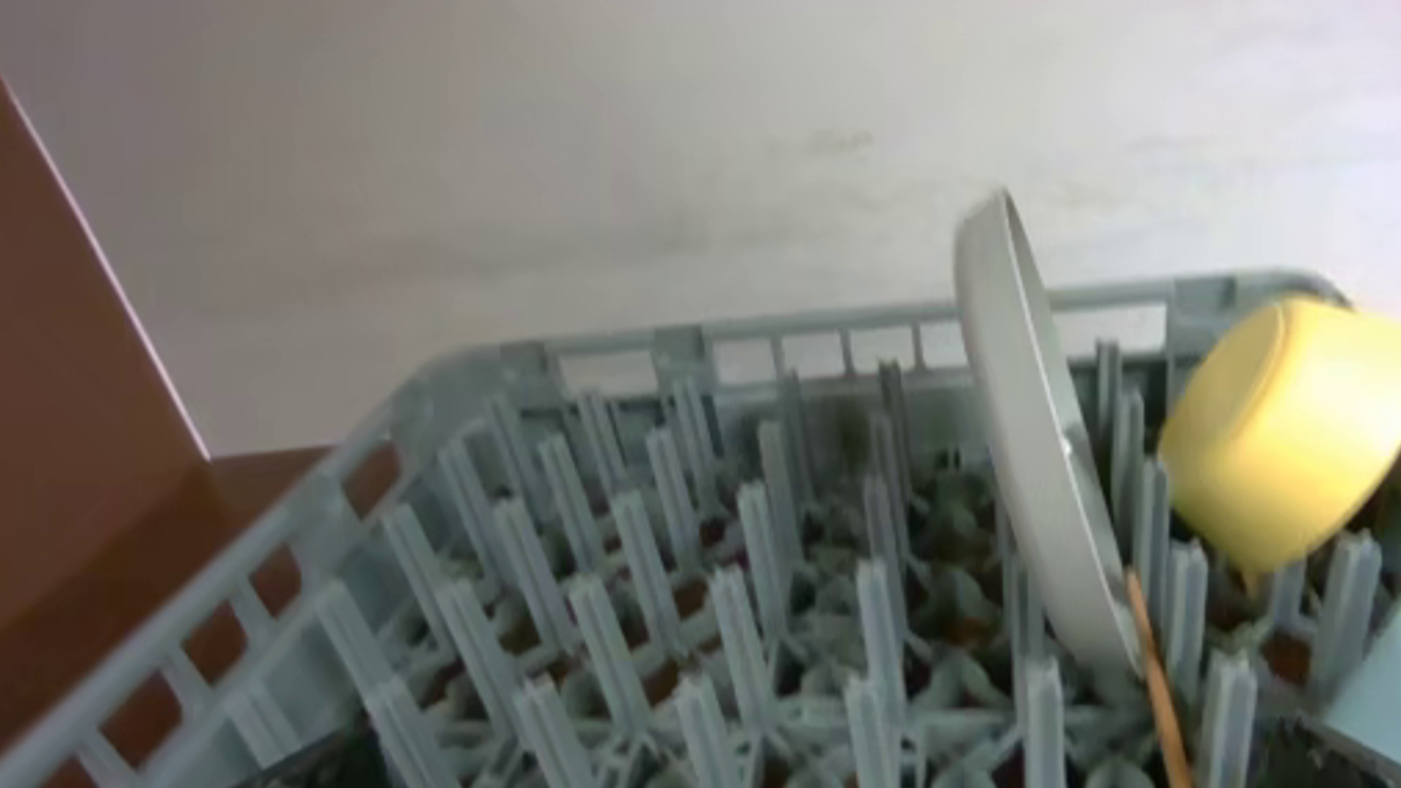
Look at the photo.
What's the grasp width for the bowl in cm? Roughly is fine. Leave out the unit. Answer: 11
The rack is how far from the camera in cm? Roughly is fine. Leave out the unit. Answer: 54
